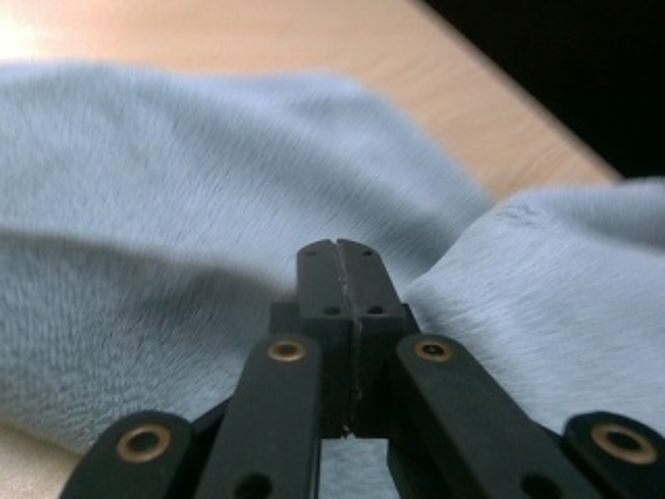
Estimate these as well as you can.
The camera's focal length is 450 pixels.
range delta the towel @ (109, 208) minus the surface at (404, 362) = 8.6 cm
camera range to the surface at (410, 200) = 24.4 cm
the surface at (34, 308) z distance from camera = 10.3 cm
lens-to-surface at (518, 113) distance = 50.4 cm
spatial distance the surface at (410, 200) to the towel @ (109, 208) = 15.0 cm
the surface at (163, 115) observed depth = 19.2 cm
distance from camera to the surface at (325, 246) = 12.1 cm
